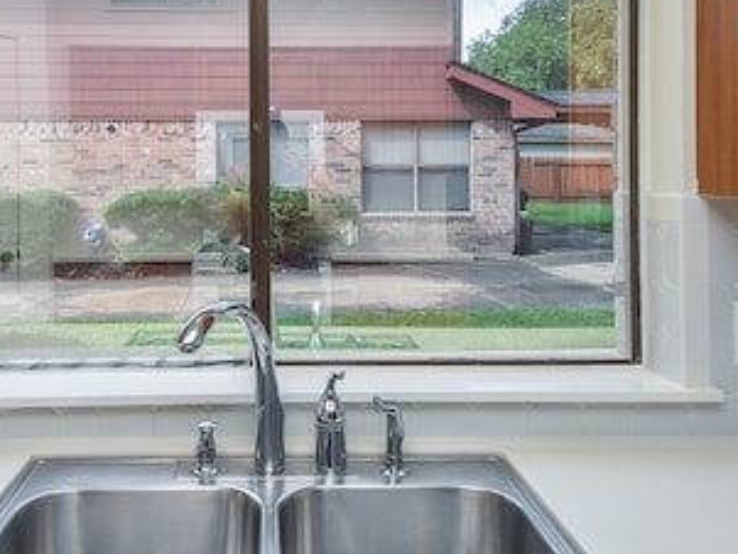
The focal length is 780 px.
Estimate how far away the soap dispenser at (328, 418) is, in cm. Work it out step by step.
Edge pixels: (332, 372), (331, 477)
Actual size ≈ 18.6 cm
Size in the image = sqrt((332 - 331)^2 + (477 - 372)^2) = 105 px
Depth = focal length * actual size / size in the image = 780 * 18.6 / 105 = 138.2 cm
